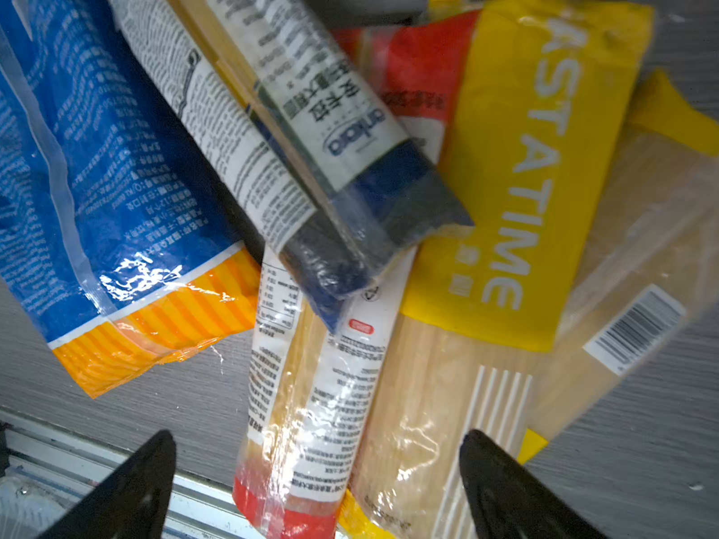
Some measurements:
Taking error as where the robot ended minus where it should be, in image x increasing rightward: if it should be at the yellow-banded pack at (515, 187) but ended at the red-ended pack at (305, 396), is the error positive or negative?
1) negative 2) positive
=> 1)
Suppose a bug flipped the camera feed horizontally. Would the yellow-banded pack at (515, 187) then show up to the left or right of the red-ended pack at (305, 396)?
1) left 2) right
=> 1)
